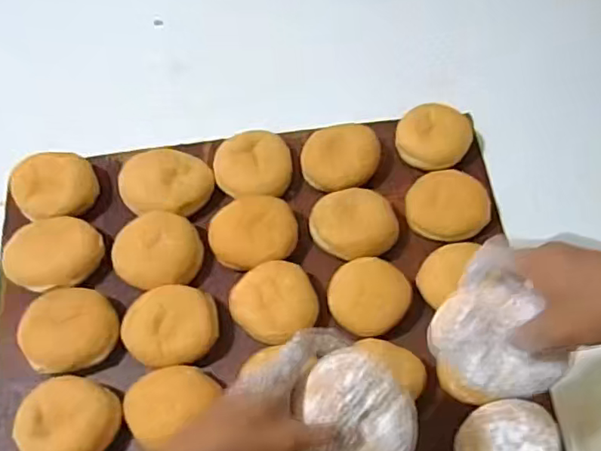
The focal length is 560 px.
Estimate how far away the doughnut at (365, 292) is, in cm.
59.8
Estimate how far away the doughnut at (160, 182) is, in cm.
66.2
